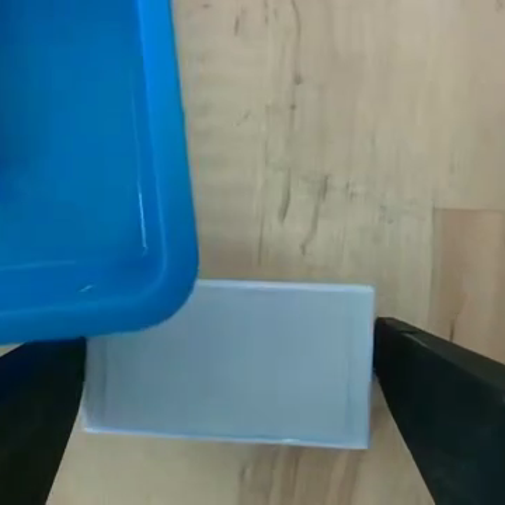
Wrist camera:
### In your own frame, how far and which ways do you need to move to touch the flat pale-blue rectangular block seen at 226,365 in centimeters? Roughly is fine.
0 cm left, 0 cm down and 1 cm back, relative to the hand.

